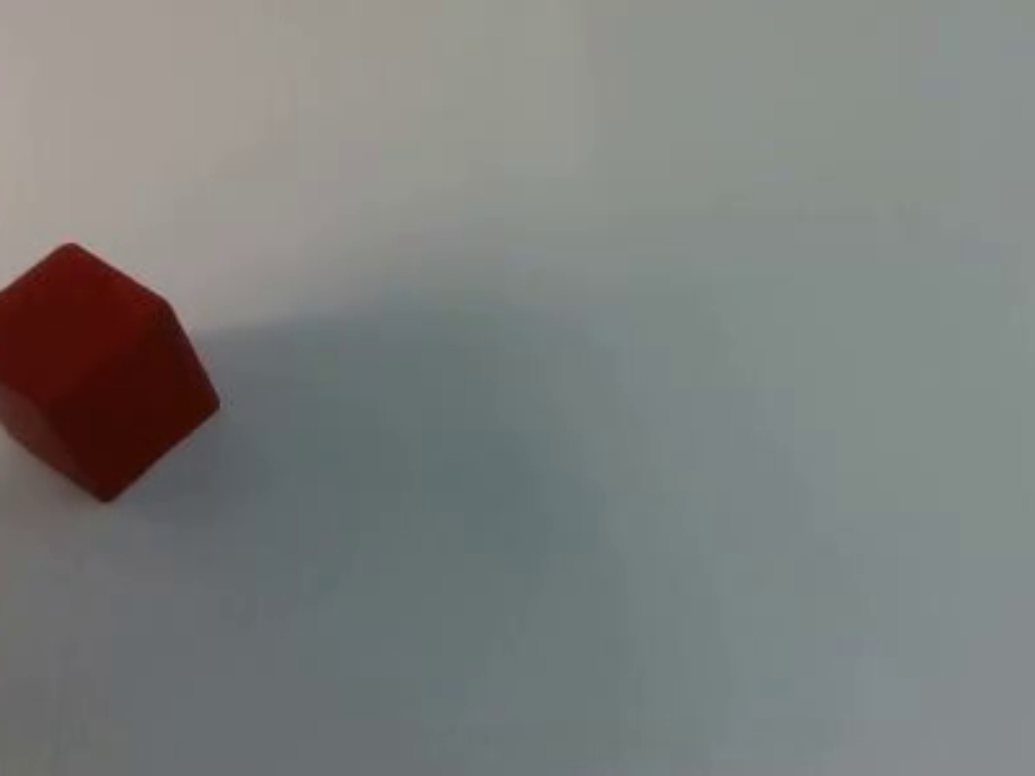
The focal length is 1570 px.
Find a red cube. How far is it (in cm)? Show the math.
Position in the image: (86, 366)
Edge pixels: (19, 280), (159, 459)
Size in pixels = sqrt((159 - 19)^2 + (459 - 280)^2) = 227 px
Physical size: about 6.8 cm
Depth = focal length * physical size / size in pixels = 1570 * 6.8 / 227 = 47.0 cm
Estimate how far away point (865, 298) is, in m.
0.518
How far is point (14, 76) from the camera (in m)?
0.630
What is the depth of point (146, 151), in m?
0.595
